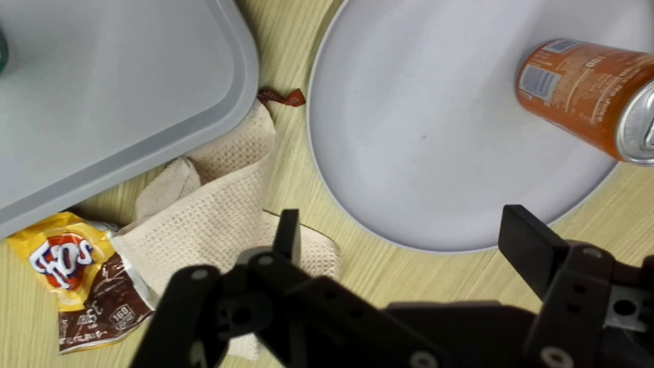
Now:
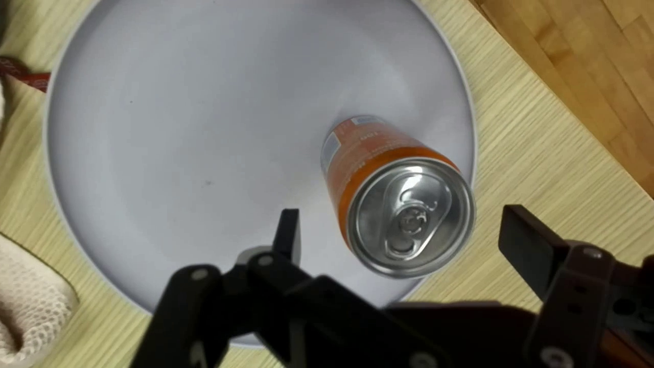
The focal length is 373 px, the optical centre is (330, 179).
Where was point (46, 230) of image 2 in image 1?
[309, 205]
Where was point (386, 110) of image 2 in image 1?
[569, 28]
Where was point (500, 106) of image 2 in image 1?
out of view
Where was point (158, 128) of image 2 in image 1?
[380, 106]
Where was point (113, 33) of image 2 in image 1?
[340, 43]
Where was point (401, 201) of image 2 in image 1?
out of view
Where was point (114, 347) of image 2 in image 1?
[369, 276]
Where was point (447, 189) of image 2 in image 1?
out of view
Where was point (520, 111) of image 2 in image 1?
out of view
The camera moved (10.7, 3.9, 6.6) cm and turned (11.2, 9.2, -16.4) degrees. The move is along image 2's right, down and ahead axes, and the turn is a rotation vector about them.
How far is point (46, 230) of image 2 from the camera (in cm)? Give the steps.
Match in image 1: (309, 205)
Lens distortion: small
With the camera's turn undone = (309, 205) rotated by (-11.2, -9.2, 16.4) degrees = (229, 265)
Disparity in x = 229 - 46 = 183 px
Pixels from centre = 229 - 330 = -101 px
Depth = (focal length * move right - pixels from centre * move ahead) / disparity = (373 * 10.7 - (-101) * 6.6) / 183 = (3991.1 - (-666.6)) / 183 = 4657.7 / 183 = 25.5 cm
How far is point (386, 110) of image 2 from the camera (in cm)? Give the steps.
Match in image 1: (569, 28)
Lens distortion: small
With the camera's turn undone = (569, 28) rotated by (-11.2, -9.2, 16.4) degrees = (504, 171)
Disparity in x = 504 - 386 = 118 px
Pixels from centre = 504 - 330 = 174 px
Depth = (focal length * move right - pixels from centre * move ahead) / disparity = (373 * 10.7 - 174 * 6.6) / 118 = (3991.1 - 1148.4) / 118 = 2842.7 / 118 = 24.1 cm
